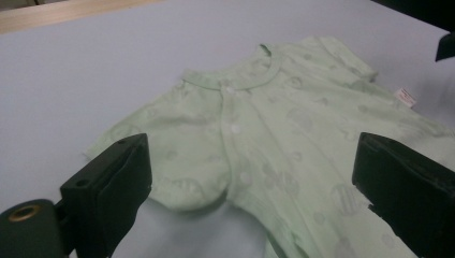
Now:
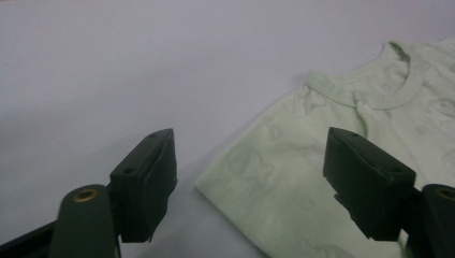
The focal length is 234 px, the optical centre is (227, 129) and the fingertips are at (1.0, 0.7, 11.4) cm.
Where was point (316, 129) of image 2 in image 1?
[186, 108]
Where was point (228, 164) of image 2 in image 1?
[110, 136]
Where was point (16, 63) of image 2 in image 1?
out of view
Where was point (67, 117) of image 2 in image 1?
out of view
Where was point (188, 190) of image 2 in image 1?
[76, 156]
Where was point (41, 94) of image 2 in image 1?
out of view
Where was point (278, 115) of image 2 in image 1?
[158, 102]
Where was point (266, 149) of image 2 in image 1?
[144, 125]
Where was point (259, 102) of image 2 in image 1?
[143, 95]
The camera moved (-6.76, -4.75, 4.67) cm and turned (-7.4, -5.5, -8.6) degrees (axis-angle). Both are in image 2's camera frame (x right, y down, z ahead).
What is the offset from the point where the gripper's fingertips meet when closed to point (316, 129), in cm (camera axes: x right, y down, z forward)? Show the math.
In image 1: (186, 108)
Lens distortion: small
Corrected for the turn = (186, 108) rotated by (7.4, 5.5, 8.6) degrees = (214, 73)
Disparity in x = 214 − 316 = -102 px
Pixels from centre = 214 − 227 = -13 px
Depth = (focal length × move right − pixels from centre × move ahead) ÷ disparity = (234 × (-6.76) − (-13) × 4.67) ÷ (-102) = (-1581.84 − (-60.71)) ÷ (-102) = -1521.13 ÷ (-102) = 14.9 cm
Right of the camera = (x − centre x) × depth ÷ focal length = (316 − 227) × 14.9 ÷ 234 = 5.7 cm
Down from the camera = (y − centre y) × depth ÷ focal length = (129 − 129) × 14.9 ÷ 234 = 0.0 cm
Offset = (right, down, depth) − fingertips = (5.7, 0.0, 14.9) − (1.0, 0.7, 11.4) = (4.7, -0.7, 3.5) cm
Would closing now pinch that exact spot? no
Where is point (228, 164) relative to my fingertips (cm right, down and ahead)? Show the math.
In image 1: (110, 136)
Lens distortion: small
Corrected for the turn = (110, 136) rotated by (7.4, 5.5, 8.6) degrees = (138, 91)
Disparity in x = 138 − 228 = -90 px
Pixels from centre = 138 − 227 = -89 px
Depth = (focal length × move right − pixels from centre × move ahead) ÷ disparity = (234 × (-6.76) − (-89) × 4.67) ÷ (-90) = (-1581.84 − (-415.63)) ÷ (-90) = -1166.21 ÷ (-90) = 13.0 cm
Right of the camera = (x − centre x) × depth ÷ focal length = (228 − 227) × 13.0 ÷ 234 = 0.1 cm
Down from the camera = (y − centre y) × depth ÷ focal length = (164 − 129) × 13.0 ÷ 234 = 1.9 cm
Offset = (right, down, depth) − fingertips = (0.1, 1.9, 13.0) − (1.0, 0.7, 11.4) = (-0.9, 1.2, 1.6) cm
Would closing now pinch that exact spot? maybe
